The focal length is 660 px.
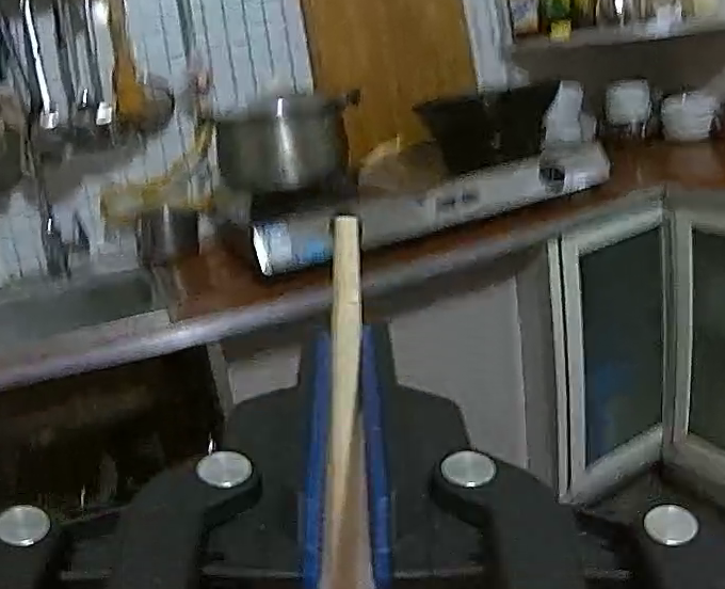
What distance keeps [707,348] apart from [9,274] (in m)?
1.479

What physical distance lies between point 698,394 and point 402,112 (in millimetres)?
952

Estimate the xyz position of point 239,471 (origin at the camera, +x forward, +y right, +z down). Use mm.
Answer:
(81, -15, 23)

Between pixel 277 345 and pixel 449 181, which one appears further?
pixel 449 181

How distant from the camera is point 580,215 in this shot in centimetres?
111.9

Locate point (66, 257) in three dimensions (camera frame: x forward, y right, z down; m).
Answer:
(1.226, -0.591, -0.057)

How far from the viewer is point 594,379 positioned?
4.099ft

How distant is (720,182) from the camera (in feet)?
3.675

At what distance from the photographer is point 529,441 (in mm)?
1306

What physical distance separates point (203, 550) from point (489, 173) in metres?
1.117

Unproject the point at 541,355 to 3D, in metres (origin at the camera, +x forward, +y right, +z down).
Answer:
(1.211, 0.335, 0.123)

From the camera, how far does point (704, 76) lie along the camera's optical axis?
1569 mm

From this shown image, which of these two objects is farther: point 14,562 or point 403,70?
point 403,70

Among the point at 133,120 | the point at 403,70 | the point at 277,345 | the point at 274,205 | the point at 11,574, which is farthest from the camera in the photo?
the point at 403,70

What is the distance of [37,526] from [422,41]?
5.220 ft

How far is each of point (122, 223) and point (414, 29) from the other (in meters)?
0.828

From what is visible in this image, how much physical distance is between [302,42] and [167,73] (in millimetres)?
322

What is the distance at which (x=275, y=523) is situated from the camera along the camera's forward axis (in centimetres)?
7.8

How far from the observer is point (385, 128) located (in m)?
1.525

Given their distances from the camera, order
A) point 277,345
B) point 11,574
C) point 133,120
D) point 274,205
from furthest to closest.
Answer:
1. point 133,120
2. point 274,205
3. point 277,345
4. point 11,574

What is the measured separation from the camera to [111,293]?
1.097 metres

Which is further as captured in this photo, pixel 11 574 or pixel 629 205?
pixel 629 205

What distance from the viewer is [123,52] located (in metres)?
1.224
